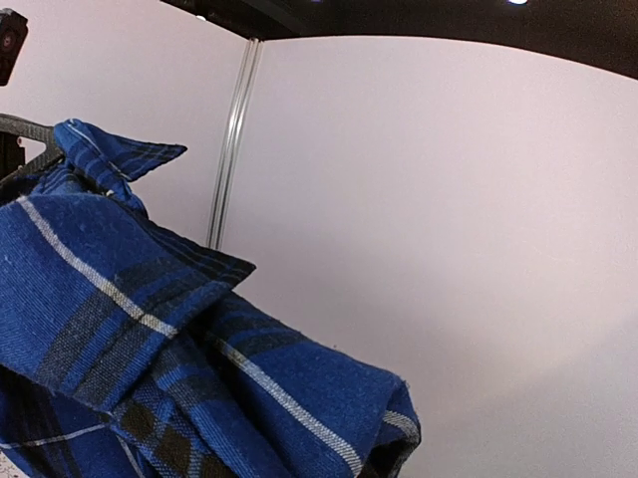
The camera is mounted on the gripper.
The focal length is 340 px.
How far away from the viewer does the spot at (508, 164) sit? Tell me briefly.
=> Approximately 51.1 cm.
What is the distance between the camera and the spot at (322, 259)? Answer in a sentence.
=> The depth is 71.4 cm.
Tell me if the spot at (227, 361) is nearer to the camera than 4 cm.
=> no
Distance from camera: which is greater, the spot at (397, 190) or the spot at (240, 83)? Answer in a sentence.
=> The spot at (240, 83) is deeper.
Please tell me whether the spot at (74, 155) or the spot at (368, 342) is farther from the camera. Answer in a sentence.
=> My answer is the spot at (368, 342).
